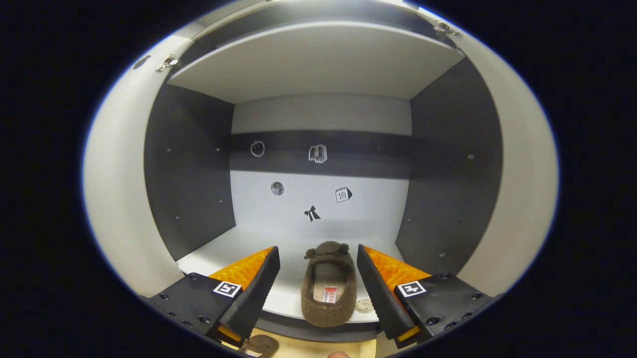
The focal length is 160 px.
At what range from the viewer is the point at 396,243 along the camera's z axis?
0.378 metres

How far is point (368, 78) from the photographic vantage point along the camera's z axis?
236mm

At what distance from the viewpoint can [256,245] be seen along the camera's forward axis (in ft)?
1.232

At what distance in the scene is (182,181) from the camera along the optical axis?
24.8 cm

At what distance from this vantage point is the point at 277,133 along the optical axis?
389 mm

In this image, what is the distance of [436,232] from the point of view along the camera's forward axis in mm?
198

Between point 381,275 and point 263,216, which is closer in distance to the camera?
point 381,275

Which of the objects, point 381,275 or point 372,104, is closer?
point 381,275

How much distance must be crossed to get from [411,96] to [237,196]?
0.572 meters

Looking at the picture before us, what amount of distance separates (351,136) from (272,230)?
0.371 metres

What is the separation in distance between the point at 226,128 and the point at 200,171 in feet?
0.542

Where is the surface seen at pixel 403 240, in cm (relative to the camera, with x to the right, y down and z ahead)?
(20.9, 16.3, 33.0)

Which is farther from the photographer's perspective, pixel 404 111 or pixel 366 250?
pixel 404 111

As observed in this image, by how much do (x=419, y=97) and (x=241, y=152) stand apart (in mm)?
487

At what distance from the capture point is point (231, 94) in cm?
29.6

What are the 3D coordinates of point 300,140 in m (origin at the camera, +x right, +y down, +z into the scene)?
(-0.047, -0.120, 0.384)

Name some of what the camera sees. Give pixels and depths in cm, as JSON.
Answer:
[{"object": "back wall", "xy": [318, 199], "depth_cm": 40.7}]

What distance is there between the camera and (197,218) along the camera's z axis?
297 mm
